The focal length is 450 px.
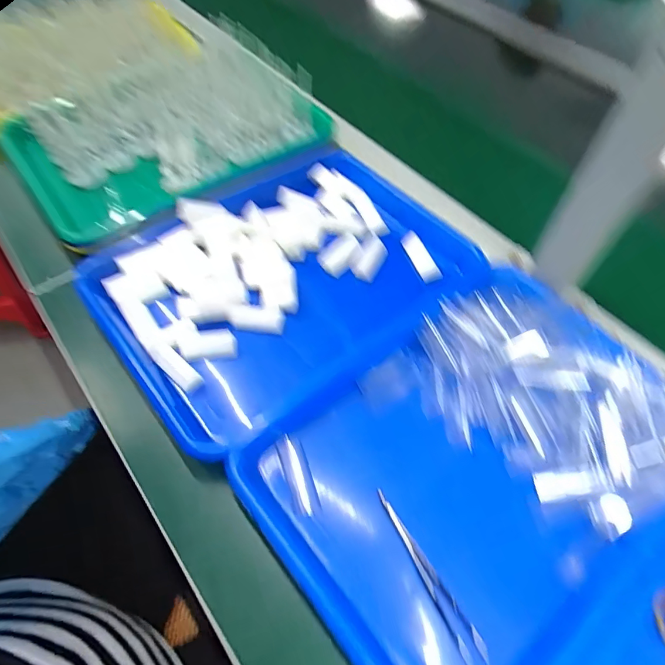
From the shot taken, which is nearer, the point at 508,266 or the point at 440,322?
the point at 440,322

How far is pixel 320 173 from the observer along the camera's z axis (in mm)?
517

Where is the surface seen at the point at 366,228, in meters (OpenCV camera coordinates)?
(0.036, -0.110, 0.479)

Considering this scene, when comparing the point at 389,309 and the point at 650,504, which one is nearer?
the point at 650,504

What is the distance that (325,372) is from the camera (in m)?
0.39

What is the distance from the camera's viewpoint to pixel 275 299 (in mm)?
426

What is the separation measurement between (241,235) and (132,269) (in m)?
0.11

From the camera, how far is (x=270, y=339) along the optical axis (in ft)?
1.34

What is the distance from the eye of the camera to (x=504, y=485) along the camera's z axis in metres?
0.34

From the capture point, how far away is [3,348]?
46.77 inches

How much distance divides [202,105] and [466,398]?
0.47 meters

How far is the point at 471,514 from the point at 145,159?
1.626 ft

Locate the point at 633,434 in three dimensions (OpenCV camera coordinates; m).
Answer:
(0.234, 0.079, 0.342)

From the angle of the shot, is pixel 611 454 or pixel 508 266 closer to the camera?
pixel 611 454

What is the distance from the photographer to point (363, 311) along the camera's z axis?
411 mm

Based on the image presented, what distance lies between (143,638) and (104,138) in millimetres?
518

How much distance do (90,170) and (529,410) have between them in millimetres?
526

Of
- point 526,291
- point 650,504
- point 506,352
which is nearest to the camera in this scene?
point 650,504

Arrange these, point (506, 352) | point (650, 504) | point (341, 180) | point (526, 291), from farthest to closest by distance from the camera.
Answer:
point (341, 180) > point (526, 291) > point (506, 352) > point (650, 504)

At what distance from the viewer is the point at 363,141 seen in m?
0.55

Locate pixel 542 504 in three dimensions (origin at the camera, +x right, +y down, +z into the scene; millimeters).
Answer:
(158, 129, 331)

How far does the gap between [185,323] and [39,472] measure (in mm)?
268

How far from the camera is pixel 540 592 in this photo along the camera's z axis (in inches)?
11.74
